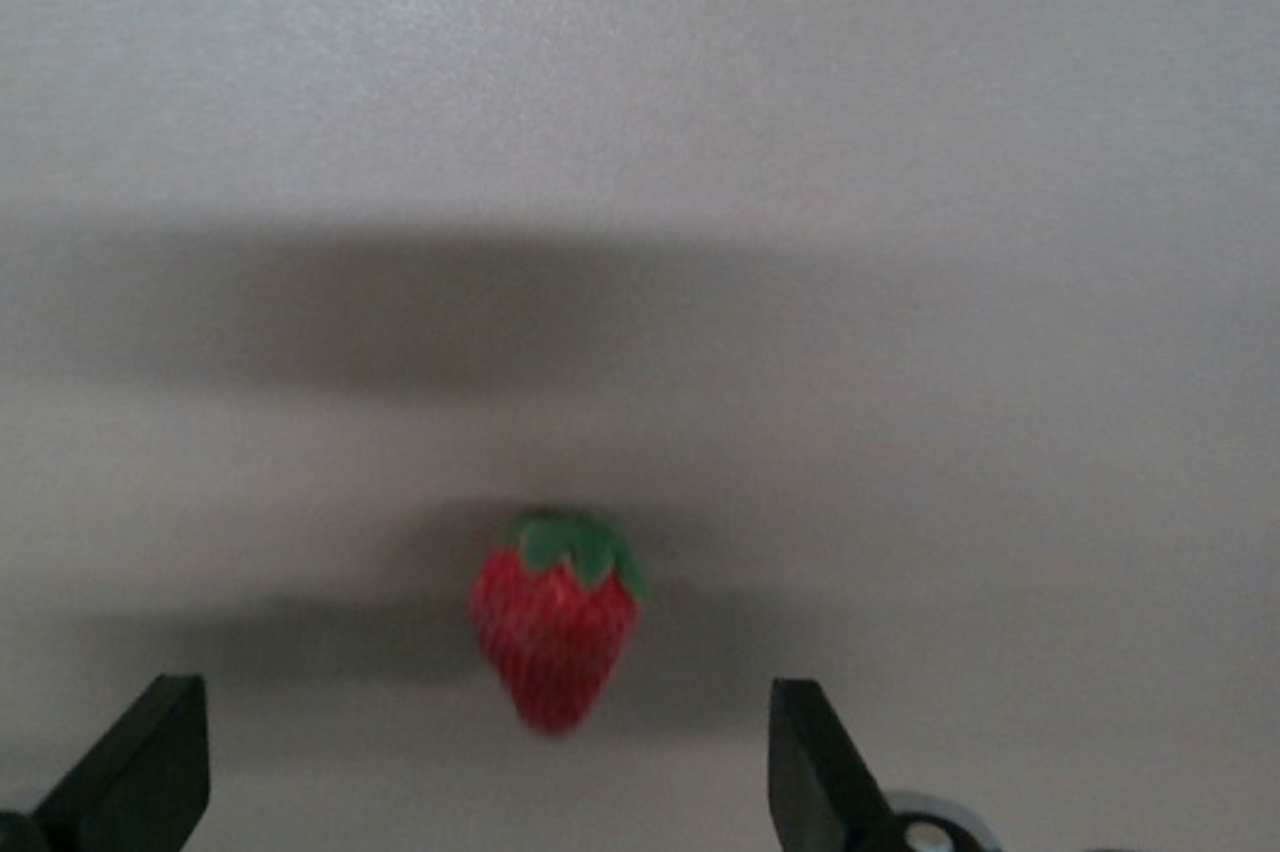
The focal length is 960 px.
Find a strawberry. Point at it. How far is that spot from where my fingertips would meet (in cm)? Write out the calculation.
Where the fingertips would meet: at (490, 699), depth ~ 16.4 cm
Strawberry: at (556, 597), depth ~ 17.3 cm
Forward = object depth - fingertip depth = 17.3 - 16.4 = 0.9 cm
Right of the fingertips ~ 1.1 cm
Down from the fingertips ~ -1.5 cm
Straight-line distance = sqrt(forward**2 + right**2 + down**2) = sqrt(0.9**2 + 1.1**2 + (-1.5)**2) = 2.1 cm
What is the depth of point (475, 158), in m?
0.173
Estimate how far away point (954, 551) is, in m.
0.204
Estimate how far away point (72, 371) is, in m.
0.171
